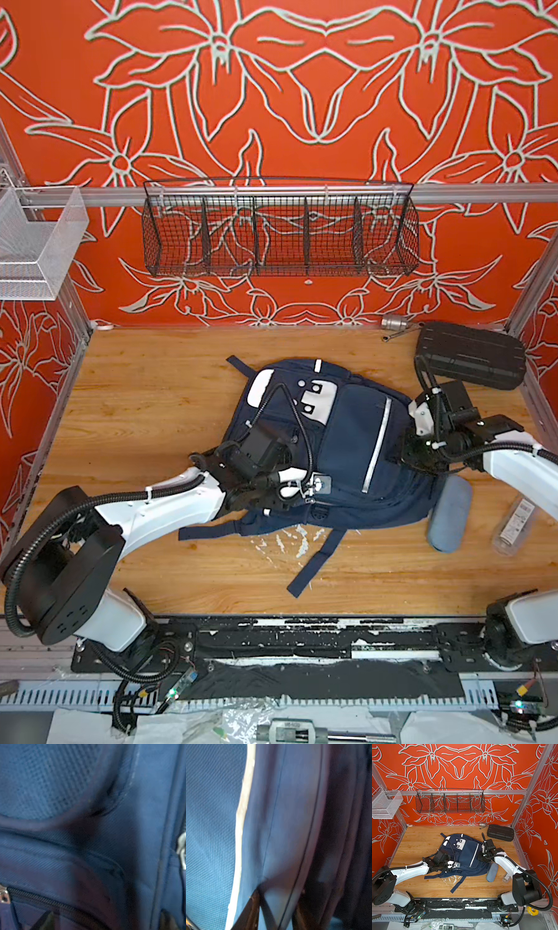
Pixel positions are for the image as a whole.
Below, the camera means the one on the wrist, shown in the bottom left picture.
Prompt: From the spot at (141, 776), how far is the spot at (14, 851) (mm)? No need to be exact.
Response: 91

Prompt: What's farther from the viewpoint: the spot at (14, 851) or the spot at (176, 903)?
Response: spot at (14, 851)

Prompt: Between the spot at (48, 872) and the spot at (176, 903), how far is it (mm)? No need to be exact.
Response: 77

Prompt: distance from camera to the spot at (146, 798) (mm)? No need to be exact.
Response: 74

Prompt: Quick one: the spot at (51, 917) nearer the lens than the spot at (141, 776)? Answer yes or no.
Response: No.

Prompt: dist the spot at (146, 798) to the spot at (136, 875) (mm)? No need to be exact.
Response: 38

Prompt: Estimate depth: the spot at (48, 872). I need it in mm. No need to be exact.
Response: 107

Prompt: What's the depth of the spot at (136, 875) in this frame (mm)? No need to be exact.
Response: 87

